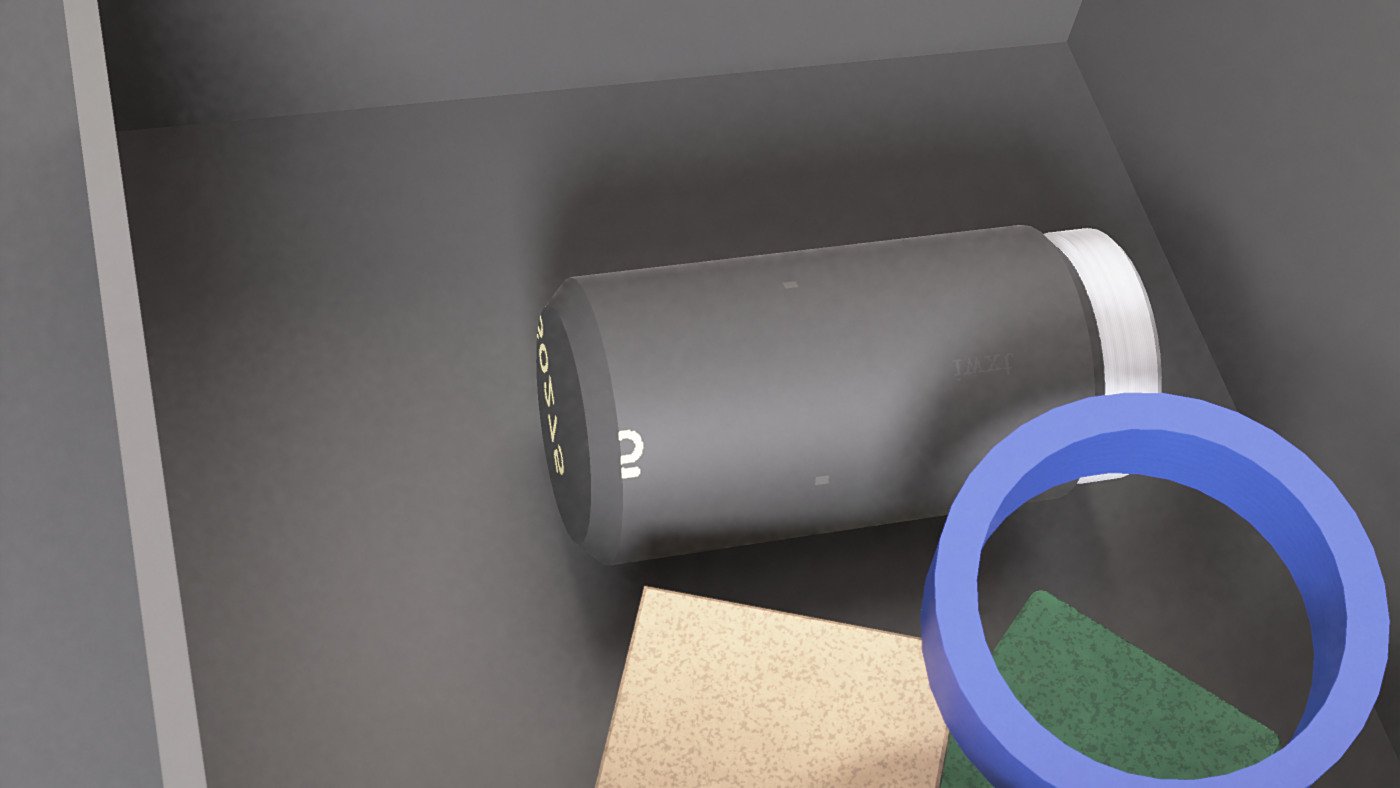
am i right that the point at (180, 669) is further from camera than the jar at (822, 382) No
distance camera the point at (982, 365) 52.4 cm
Less than 130 cm between the lens and the point at (781, 520)? Yes
The point at (1363, 509) is how far from the camera? 55.2 cm
Of the point at (1182, 182) and the point at (918, 459), which sits deeper in the scene? The point at (1182, 182)
What's the depth of the point at (845, 617) in this frame? 55.4 cm
Now find how far the jar at (822, 382) is from the point at (1182, 182). 16.3 cm
What is the distance between the point at (1363, 509) and the point at (845, 617), measured point to point? 13.2 cm
